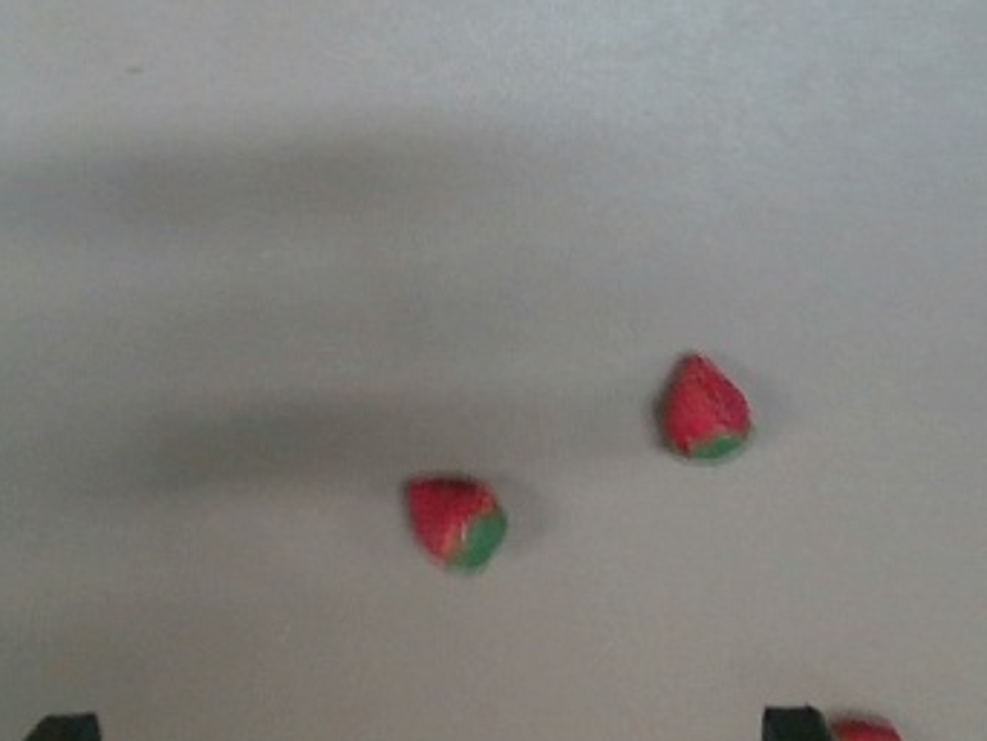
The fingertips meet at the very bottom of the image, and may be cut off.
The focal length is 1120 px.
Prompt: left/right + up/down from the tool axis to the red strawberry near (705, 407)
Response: Right by 8 cm, up by 0 cm

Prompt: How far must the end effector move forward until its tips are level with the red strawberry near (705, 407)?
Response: 23 cm

